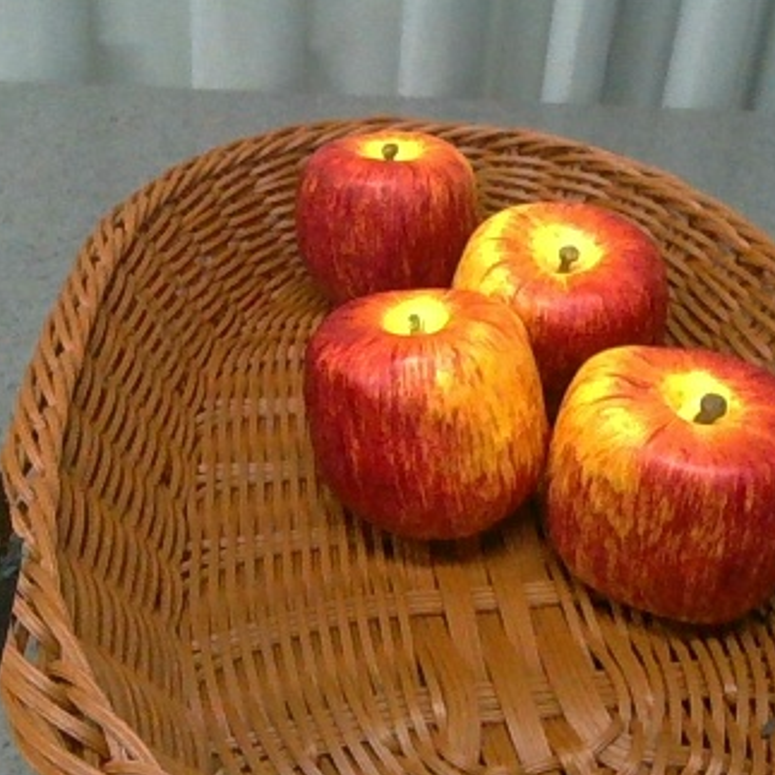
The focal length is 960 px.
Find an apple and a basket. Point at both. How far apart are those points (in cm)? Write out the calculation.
Apple: at (428, 416), depth ~ 24.9 cm
Basket: at (236, 658), depth ~ 24.3 cm
Gap across the image ~ 7.9 cm
Depth gap = 24.9 - 24.3 = 0.6 cm
Total distance = sqrt(gap across the image**2 + depth gap**2) = sqrt(7.9**2 + 0.6**2) = 7.9 cm
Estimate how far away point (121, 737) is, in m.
0.163
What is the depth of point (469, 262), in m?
0.315
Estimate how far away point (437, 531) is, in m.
0.265
